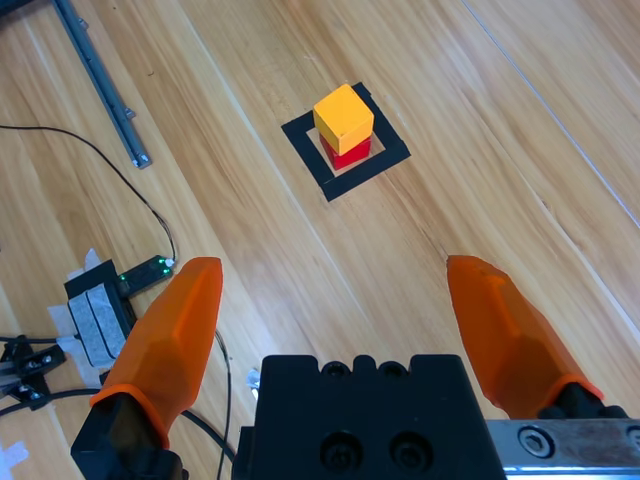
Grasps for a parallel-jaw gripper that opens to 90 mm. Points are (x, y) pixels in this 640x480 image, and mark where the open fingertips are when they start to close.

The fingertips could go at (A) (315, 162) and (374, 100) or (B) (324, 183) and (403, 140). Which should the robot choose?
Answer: A

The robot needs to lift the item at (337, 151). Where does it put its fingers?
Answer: [[319, 98], [367, 158]]

